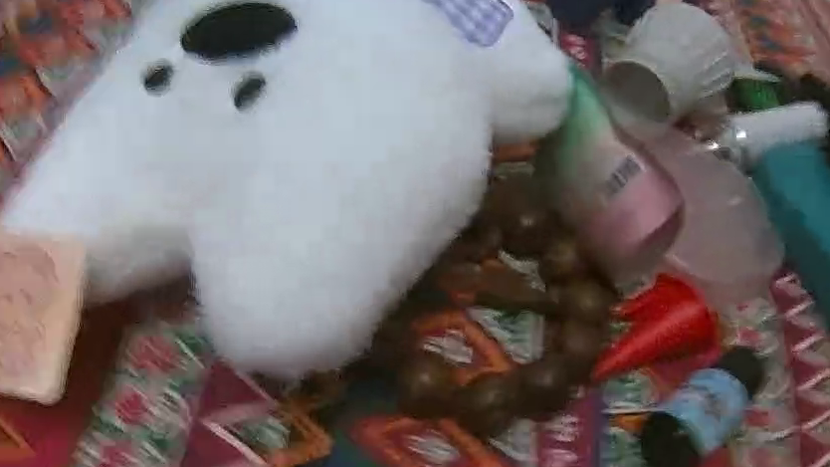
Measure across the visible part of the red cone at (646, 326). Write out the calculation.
True size ≈ 2.5 cm
Edges: (637, 295), (657, 361)
Size in the image = sqrt((657 - 637)^2 + (361 - 295)^2) = 69 px
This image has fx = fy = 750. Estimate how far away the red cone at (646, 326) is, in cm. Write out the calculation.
Depth = focal length * true size / size in the image = 750 * 2.5 / 69 = 27.2 cm
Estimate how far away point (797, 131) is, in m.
0.34
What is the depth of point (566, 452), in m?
0.23
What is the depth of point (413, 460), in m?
0.22
